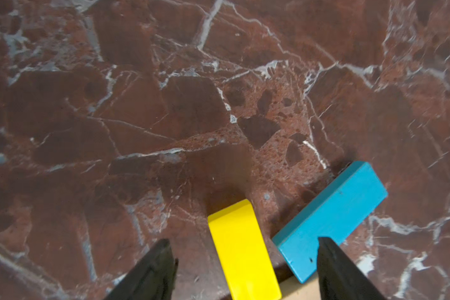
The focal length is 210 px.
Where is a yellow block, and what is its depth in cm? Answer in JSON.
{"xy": [232, 223], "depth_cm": 13.7}
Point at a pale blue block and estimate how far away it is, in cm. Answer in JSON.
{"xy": [345, 202], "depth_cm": 15.4}
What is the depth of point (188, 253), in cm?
14.3
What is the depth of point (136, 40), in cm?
15.1
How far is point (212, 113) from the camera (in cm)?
15.6
